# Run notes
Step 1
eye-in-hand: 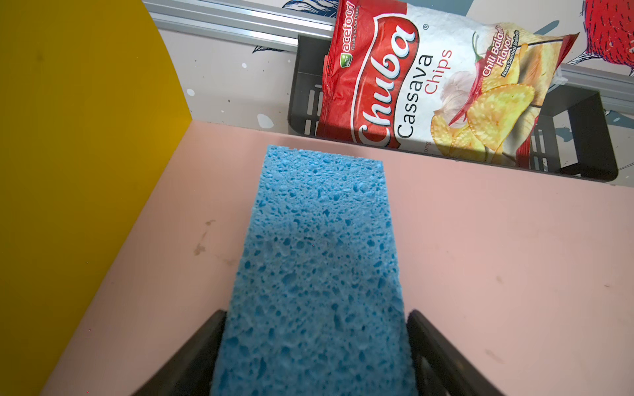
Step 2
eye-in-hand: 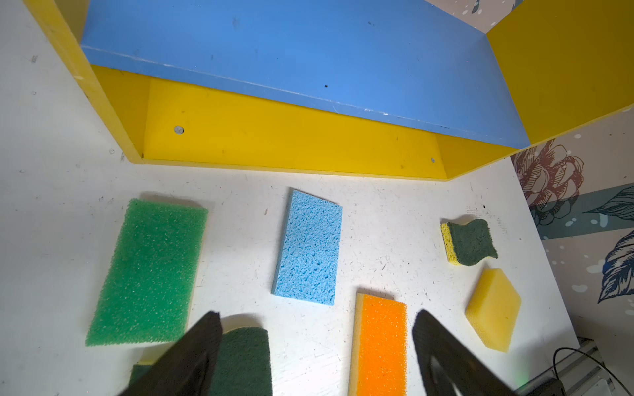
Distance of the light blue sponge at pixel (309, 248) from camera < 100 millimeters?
no

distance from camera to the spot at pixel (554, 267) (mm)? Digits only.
573

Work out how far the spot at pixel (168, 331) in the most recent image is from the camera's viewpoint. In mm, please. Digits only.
194

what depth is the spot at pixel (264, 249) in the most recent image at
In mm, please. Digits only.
267

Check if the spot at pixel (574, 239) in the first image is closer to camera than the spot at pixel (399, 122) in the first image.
yes

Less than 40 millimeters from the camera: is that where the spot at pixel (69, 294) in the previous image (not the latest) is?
no

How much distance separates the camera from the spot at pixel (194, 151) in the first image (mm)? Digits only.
150

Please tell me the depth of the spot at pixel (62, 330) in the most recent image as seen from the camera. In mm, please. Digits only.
181

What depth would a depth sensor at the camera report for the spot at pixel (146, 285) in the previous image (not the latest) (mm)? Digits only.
103

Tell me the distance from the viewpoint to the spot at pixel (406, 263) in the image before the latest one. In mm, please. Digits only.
129

